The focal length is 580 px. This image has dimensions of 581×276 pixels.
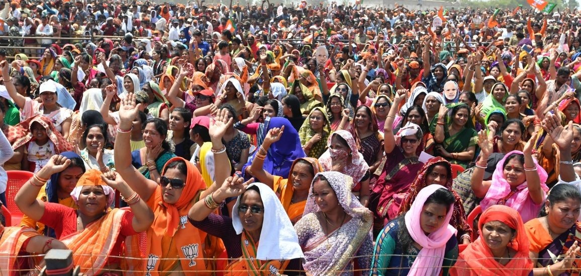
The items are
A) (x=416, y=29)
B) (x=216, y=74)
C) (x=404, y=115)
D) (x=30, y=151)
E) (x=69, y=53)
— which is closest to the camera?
(x=30, y=151)

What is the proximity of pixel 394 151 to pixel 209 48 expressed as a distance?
856 cm

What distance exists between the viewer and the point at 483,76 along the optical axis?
8.46 m

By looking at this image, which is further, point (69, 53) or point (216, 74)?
point (69, 53)

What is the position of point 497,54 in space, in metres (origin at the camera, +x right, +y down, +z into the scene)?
(2.94, -1.19, 8.23)

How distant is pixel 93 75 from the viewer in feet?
28.1

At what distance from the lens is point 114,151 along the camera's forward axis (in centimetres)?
348

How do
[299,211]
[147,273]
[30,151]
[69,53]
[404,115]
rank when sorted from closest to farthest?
[147,273]
[299,211]
[30,151]
[404,115]
[69,53]

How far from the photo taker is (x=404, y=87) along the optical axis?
351 inches

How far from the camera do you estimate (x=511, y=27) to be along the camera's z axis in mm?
18000

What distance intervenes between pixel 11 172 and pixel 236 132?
1763mm

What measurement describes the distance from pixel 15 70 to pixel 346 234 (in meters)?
6.98

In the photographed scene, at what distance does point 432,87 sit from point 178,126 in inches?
181

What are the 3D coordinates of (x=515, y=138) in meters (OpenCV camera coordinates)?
(1.88, 0.00, 4.84)

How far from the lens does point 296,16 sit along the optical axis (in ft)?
73.8

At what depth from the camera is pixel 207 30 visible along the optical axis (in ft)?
49.5

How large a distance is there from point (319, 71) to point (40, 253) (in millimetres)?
6231

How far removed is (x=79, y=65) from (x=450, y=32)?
1010 cm

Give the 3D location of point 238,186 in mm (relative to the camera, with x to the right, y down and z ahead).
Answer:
(-276, 259, 3092)

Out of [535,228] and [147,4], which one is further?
[147,4]

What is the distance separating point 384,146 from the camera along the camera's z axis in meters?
4.83

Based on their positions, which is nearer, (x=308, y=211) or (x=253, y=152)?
(x=308, y=211)

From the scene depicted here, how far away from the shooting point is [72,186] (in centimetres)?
365
